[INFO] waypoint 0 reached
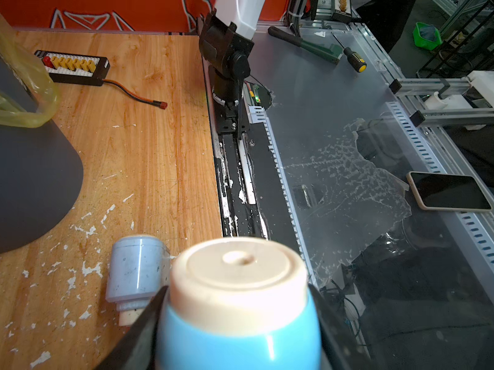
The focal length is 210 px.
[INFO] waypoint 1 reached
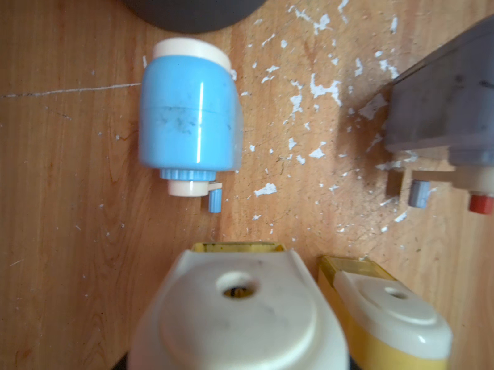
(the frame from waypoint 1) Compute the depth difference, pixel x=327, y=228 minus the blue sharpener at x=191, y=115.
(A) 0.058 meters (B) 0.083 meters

B

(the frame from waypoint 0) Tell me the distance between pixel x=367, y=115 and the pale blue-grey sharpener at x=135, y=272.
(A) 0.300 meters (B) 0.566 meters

B

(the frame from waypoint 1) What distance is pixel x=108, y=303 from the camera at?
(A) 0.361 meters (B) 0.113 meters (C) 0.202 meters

C

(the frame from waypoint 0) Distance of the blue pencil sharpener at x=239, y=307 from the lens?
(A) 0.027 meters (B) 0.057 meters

B

